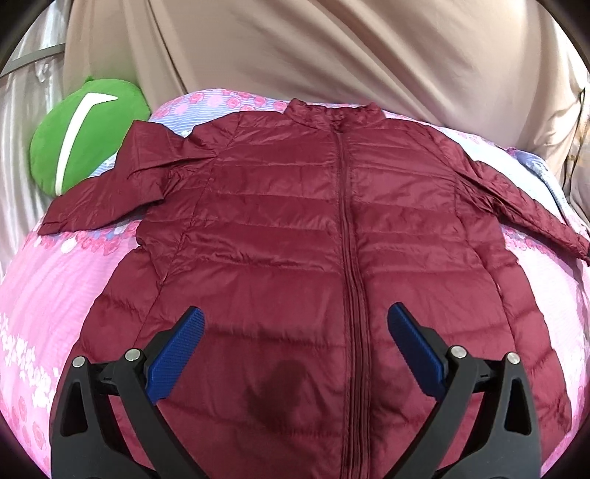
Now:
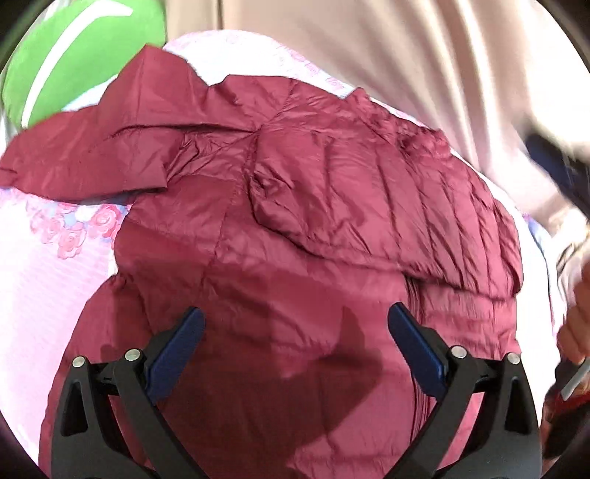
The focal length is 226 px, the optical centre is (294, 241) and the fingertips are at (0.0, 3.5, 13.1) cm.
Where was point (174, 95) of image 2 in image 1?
[159, 149]
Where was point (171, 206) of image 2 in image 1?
[166, 208]
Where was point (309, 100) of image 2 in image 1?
[253, 123]
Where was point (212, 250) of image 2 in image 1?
[190, 222]
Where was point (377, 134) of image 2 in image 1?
[310, 127]
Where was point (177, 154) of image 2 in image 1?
[167, 182]
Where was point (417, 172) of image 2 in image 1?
[346, 142]
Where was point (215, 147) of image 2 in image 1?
[190, 172]
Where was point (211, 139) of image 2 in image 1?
[187, 168]
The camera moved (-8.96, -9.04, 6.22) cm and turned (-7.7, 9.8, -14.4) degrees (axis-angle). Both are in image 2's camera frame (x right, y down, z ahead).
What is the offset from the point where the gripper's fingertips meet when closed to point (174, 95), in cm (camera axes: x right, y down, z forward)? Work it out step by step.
In image 1: (159, 149)
Lens distortion: too large to triangulate
Depth ≈ 15.8 cm
Right of the camera ≈ -11.3 cm
Down from the camera ≈ -13.7 cm
Offset = (right, down, depth) − fingertips = (-11.3, -13.7, 15.8) − (0.0, 3.5, 13.1) = (-11.3, -17.2, 2.7) cm
Between the fingers? no
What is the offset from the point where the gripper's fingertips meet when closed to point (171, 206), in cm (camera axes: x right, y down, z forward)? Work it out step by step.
In image 1: (166, 208)
Lens distortion: too large to triangulate
Depth ≈ 14.9 cm
Right of the camera ≈ -9.2 cm
Down from the camera ≈ -2.6 cm
Offset = (right, down, depth) − fingertips = (-9.2, -2.6, 14.9) − (0.0, 3.5, 13.1) = (-9.2, -6.1, 1.8) cm
Between the fingers? no
